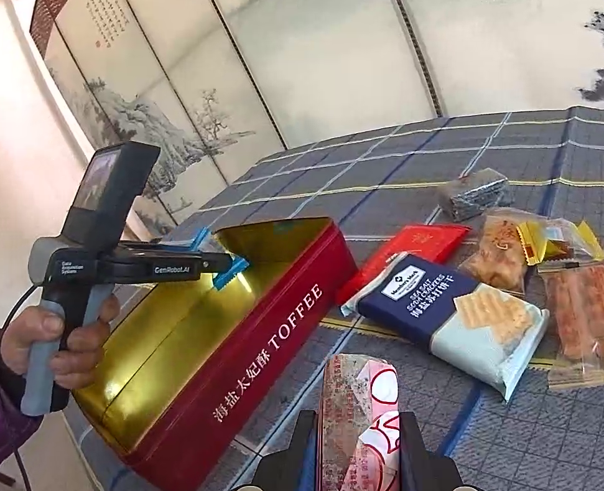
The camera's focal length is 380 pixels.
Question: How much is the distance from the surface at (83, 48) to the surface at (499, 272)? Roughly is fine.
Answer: 77 inches

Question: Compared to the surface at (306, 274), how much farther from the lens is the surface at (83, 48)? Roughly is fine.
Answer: 46 inches

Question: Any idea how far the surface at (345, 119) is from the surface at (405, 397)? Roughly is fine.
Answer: 34 inches

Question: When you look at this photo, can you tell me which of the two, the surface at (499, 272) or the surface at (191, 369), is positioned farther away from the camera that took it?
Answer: the surface at (191, 369)

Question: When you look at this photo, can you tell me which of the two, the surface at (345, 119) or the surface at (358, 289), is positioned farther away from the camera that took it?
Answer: the surface at (345, 119)

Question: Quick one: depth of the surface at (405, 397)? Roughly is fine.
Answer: 8 inches

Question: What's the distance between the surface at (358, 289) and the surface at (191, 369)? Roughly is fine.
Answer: 6 inches

